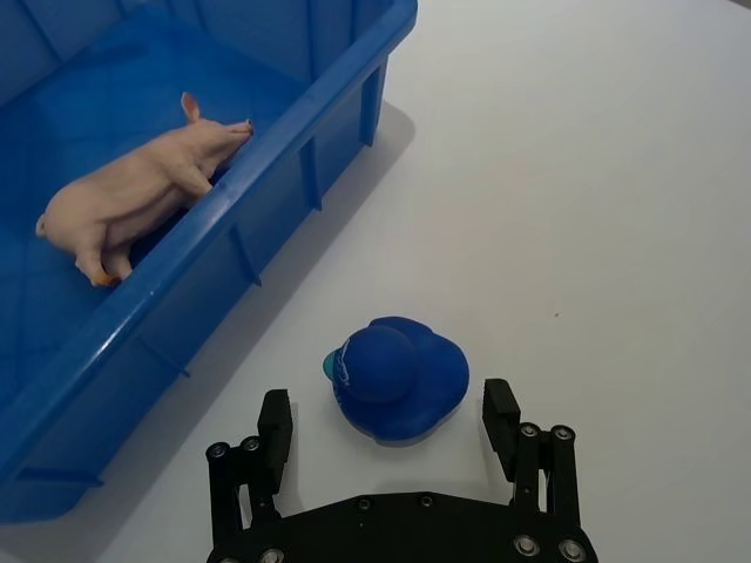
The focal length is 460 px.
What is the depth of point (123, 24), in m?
0.26
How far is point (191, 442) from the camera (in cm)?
17.3
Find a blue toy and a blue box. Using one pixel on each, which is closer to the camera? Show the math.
Blue toy: at (400, 378), depth: about 15.5 cm
Blue box: at (95, 70), depth: about 24.0 cm
Depths: 15.5 < 24.0
Closer to the camera: blue toy
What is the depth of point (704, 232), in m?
0.23
